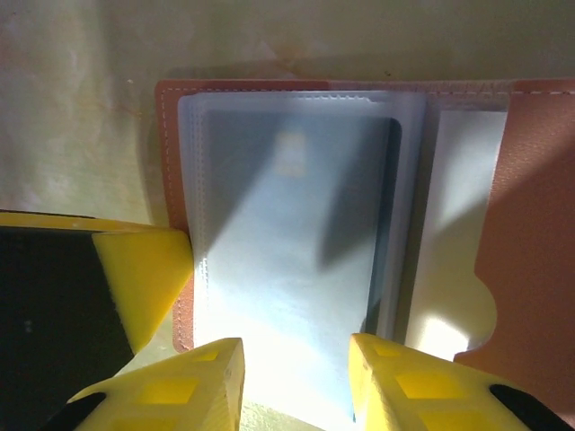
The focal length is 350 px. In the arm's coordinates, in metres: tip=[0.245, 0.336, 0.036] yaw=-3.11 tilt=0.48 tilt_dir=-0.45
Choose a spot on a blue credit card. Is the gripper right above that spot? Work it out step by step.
Blue credit card: pixel (296, 252)
Going straight down, the gripper lands at: (312, 332)
Error right in the picture ~ -0.003 m
Error up in the picture ~ 0.024 m
Picture right, in the arm's axes = (cos(yaw), sin(yaw)) = (cos(-3.11), sin(-3.11)) = (-1.000, -0.032)
Picture up, in the arm's axes = (-sin(yaw), cos(yaw)) = (0.032, -1.000)
Move = error right * picture right + error up * picture up = -0.003 * (-1.000, -0.032) + 0.024 * (0.032, -1.000) = (0.004, -0.024) m
Target = tip + move = (0.245, 0.336) + (0.004, -0.024) = (0.249, 0.312) m
Length of the move = sqrt(0.004**2 + (-0.024)**2) = 0.024 m
Lined up (within 0.02 m)? 0.024 >= 0.02, so no
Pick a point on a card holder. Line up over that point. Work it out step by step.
Card holder: pixel (530, 225)
Going straight down, the gripper lands at: (312, 332)
Error right in the picture ~ 0.051 m
Error up in the picture ~ 0.035 m
Picture right, in the arm's axes = (cos(yaw), sin(yaw)) = (cos(-3.11), sin(-3.11)) = (-1.000, -0.032)
Picture up, in the arm's axes = (-sin(yaw), cos(yaw)) = (0.032, -1.000)
Move = error right * picture right + error up * picture up = 0.051 * (-1.000, -0.032) + 0.035 * (0.032, -1.000) = (-0.050, -0.037) m
Target = tip + move = (0.245, 0.336) + (-0.050, -0.037) = (0.195, 0.299) m
Length of the move = sqrt((-0.050)**2 + (-0.037)**2) = 0.062 m
Lined up before moving (within 0.02 m)? 0.062 >= 0.02, so no
